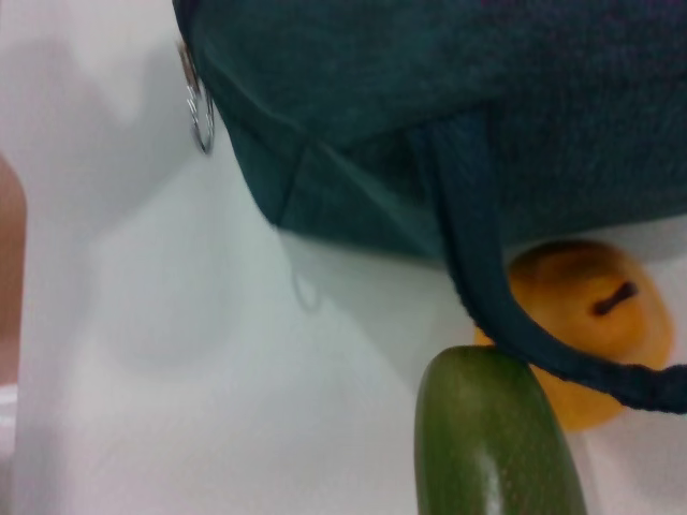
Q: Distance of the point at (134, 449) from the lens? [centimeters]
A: ~27.9 centimeters.
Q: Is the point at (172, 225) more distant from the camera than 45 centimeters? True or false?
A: False.
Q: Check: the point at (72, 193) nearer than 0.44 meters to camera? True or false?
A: True.
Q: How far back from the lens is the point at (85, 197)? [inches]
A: ~12.8 inches.
